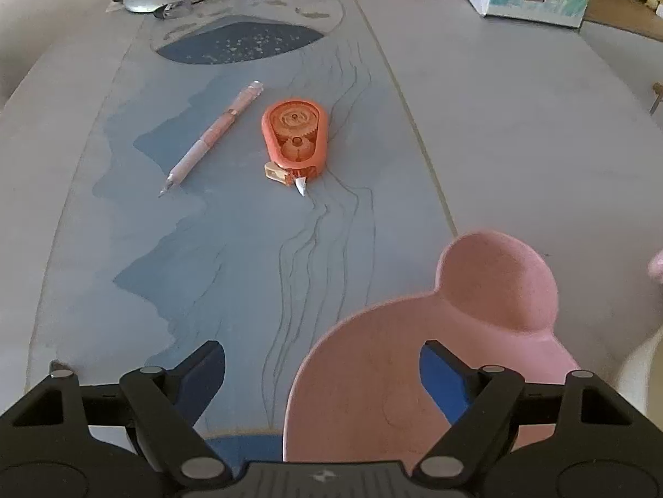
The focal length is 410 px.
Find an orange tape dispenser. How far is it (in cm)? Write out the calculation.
Pixel: (292, 124)
Opposite edges: (266, 146), (326, 148)
Size in pixels = √((326 − 266)² + (148 − 146)²) = 60 px
Real size ≈ 4.3 cm
Distance = focal length × real size ÷ size in pixels = 410 × 4.3 ÷ 60 = 29.4 cm
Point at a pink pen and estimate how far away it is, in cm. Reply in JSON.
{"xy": [210, 137], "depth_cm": 30.1}
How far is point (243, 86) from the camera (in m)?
0.349
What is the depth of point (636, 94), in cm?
55.5
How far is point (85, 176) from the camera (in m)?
0.295
